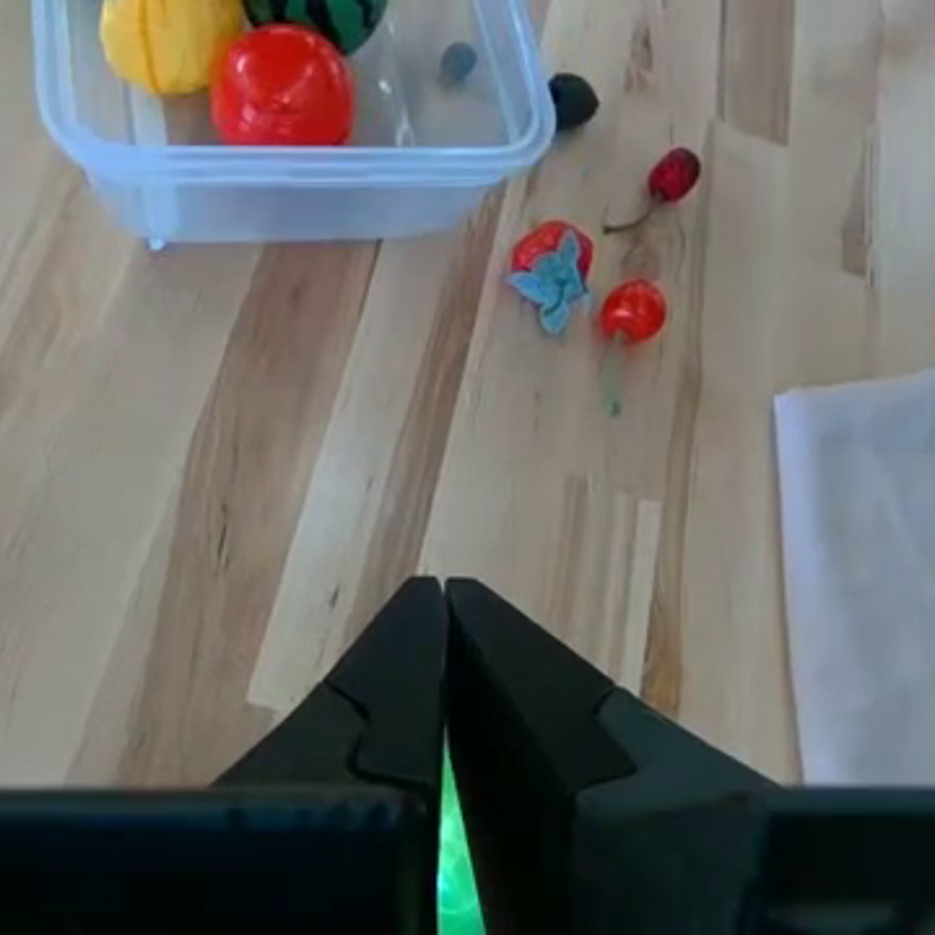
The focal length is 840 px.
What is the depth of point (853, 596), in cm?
32.1
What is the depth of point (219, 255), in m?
0.315
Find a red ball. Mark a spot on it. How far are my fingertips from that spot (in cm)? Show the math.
Where the fingertips would meet: at (458, 621), depth: about 11.0 cm
Red ball: at (284, 74), depth: about 30.2 cm
Ahead = object depth - fingertip depth = 30.2 - 11.0 = 19.2 cm
Right of the fingertips: about -4.5 cm
Down from the fingertips: about -16.3 cm
Total distance = sqrt(ahead^2 + right^2 + down^2) = sqrt(19.2^2 + (-4.5)^2 + (-16.3)^2) = 25.6 cm
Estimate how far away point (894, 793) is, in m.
0.036
